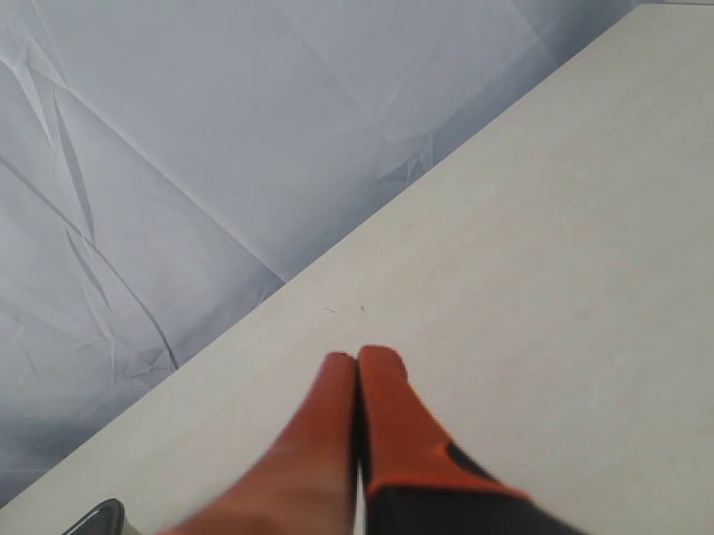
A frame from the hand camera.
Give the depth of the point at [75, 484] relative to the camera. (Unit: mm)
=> Around 708 millimetres.
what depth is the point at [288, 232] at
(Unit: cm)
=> Approximately 72 centimetres.
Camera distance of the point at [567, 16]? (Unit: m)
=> It's about 0.64 metres away.
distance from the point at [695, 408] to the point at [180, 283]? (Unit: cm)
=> Around 62 centimetres.
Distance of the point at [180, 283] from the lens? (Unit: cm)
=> 74 centimetres, roughly.
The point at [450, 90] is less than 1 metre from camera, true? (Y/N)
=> Y
